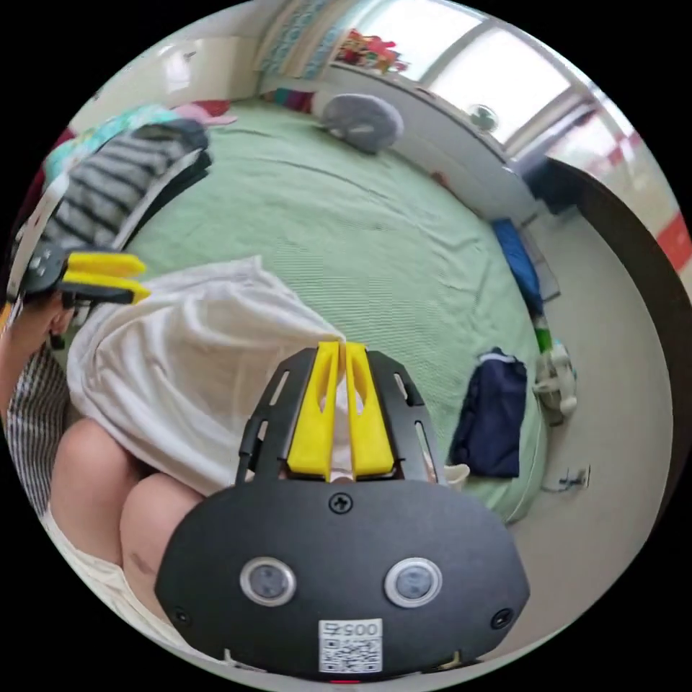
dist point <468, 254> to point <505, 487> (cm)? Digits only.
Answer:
67.2
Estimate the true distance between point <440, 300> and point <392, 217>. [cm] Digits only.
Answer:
25.2
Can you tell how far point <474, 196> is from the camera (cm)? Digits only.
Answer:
88.7
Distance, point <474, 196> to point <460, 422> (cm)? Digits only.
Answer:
135.7
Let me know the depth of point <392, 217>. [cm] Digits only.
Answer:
43.6
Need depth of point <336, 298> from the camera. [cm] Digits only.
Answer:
29.0
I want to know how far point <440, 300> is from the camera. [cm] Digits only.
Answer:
37.8
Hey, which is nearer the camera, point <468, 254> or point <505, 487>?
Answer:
point <505, 487>
